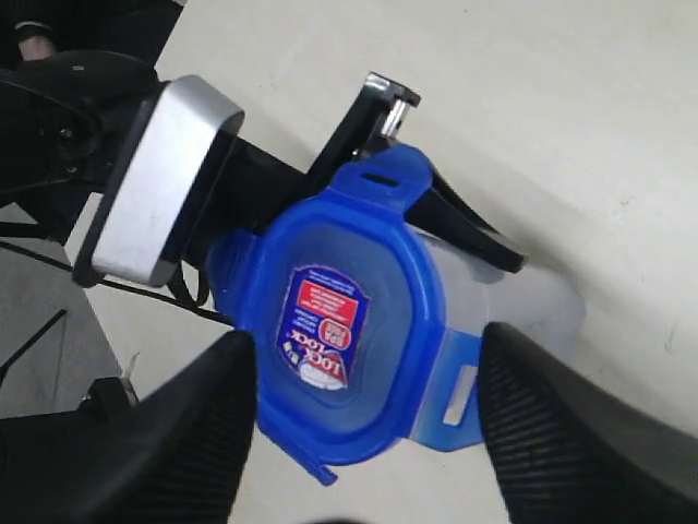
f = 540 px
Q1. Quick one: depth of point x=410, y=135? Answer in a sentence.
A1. Point x=410, y=135 sits 38.7 cm from the camera.

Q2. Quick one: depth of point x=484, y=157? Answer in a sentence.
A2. Point x=484, y=157 sits 34.9 cm from the camera.

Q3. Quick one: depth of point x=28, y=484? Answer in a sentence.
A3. Point x=28, y=484 sits 5.8 cm from the camera.

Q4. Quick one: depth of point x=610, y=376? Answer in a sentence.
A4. Point x=610, y=376 sits 28.4 cm from the camera.

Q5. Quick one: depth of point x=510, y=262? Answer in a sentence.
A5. Point x=510, y=262 sits 22.3 cm from the camera.

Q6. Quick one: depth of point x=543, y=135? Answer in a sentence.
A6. Point x=543, y=135 sits 32.8 cm from the camera.

